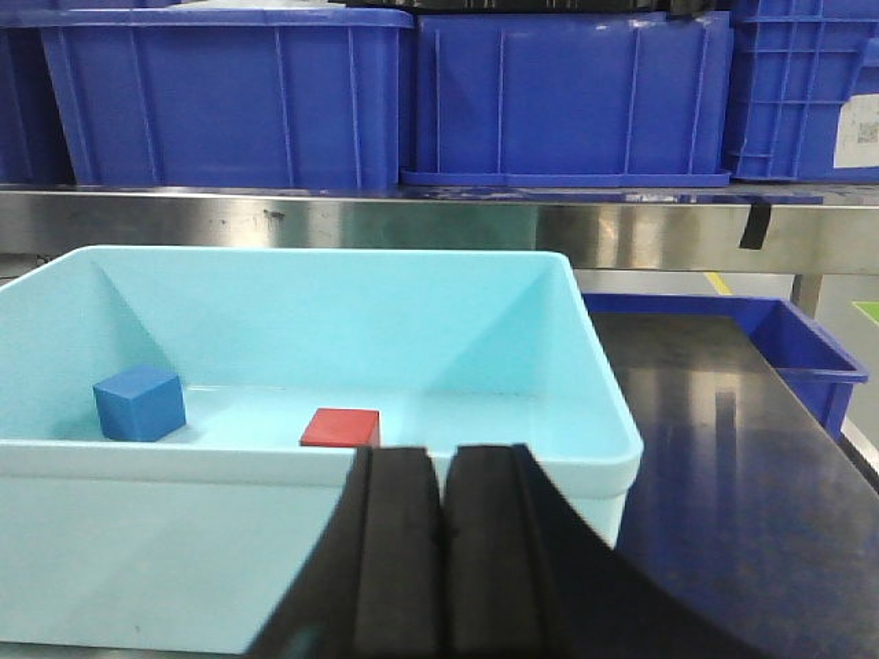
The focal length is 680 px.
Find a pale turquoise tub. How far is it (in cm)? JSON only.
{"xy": [595, 360], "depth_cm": 29.0}
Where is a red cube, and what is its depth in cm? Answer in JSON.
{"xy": [341, 426], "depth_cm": 34.6}
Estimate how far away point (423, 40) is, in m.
0.696
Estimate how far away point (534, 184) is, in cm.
70.1
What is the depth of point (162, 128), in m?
0.653
